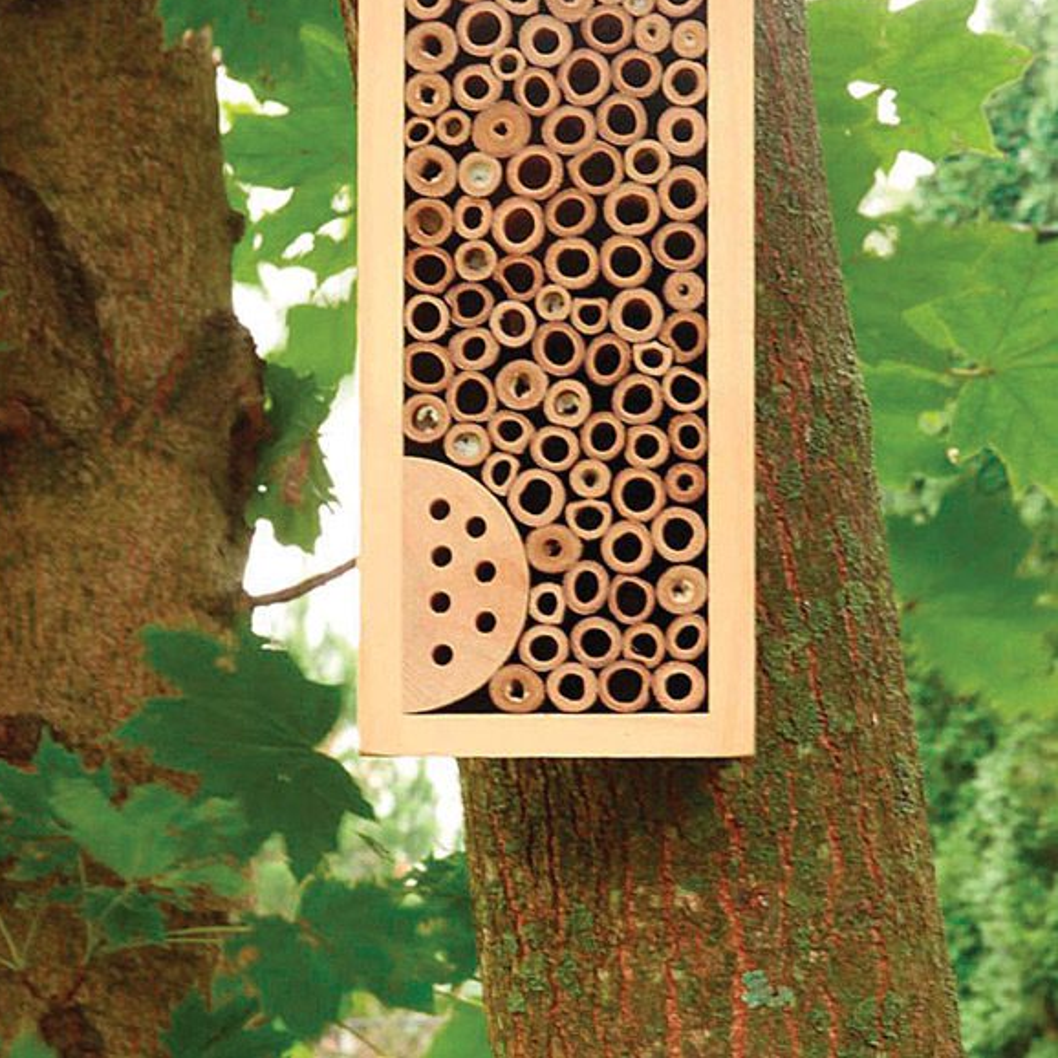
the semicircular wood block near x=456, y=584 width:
34 mm
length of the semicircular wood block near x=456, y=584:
65 mm
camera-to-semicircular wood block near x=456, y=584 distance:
851 mm
